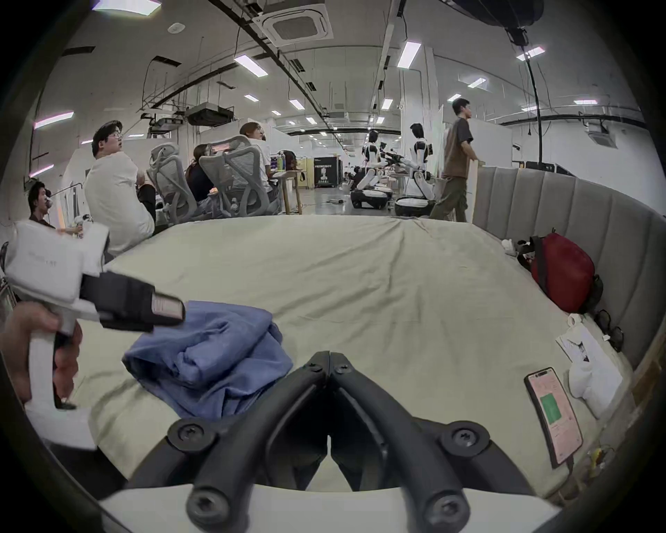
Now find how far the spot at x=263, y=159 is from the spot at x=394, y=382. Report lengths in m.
Approximately 1.553 m
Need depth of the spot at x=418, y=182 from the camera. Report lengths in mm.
Approximately 2650 mm
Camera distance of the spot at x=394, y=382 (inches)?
Approximately 8.3 in
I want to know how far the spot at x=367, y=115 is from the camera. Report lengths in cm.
Approximately 593.8 cm
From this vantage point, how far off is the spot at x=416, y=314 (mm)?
Approximately 325 mm
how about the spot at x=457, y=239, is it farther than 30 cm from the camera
Yep
